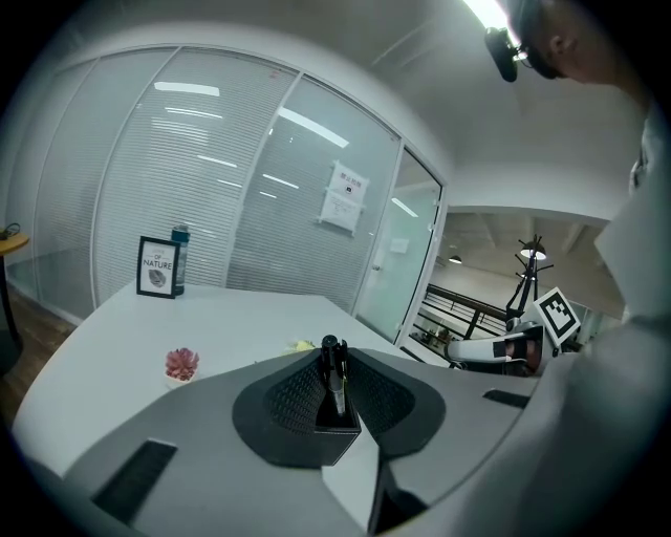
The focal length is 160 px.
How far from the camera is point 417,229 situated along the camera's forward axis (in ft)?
6.247

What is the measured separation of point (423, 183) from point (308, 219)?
161.7cm

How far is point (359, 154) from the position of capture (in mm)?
1149

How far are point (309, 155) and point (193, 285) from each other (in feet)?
3.529

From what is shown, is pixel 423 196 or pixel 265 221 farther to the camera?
pixel 423 196

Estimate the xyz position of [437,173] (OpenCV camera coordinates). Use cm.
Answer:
(127.5, -121.9, 160.7)

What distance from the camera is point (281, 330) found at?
505mm

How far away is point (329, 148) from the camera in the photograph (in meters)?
1.023

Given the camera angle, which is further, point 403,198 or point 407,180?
point 403,198

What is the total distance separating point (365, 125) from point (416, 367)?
5.615 ft

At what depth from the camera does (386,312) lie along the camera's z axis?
81.35 inches

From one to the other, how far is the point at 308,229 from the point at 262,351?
894 millimetres

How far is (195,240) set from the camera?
760 millimetres

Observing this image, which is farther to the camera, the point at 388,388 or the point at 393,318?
the point at 393,318

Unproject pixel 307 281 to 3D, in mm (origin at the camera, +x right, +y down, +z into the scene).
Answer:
(-218, 87, 1194)

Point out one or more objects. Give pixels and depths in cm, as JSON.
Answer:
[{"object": "black marker", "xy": [330, 347], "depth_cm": 9.9}]

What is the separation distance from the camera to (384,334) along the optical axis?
6.730ft

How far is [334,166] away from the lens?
3.529ft
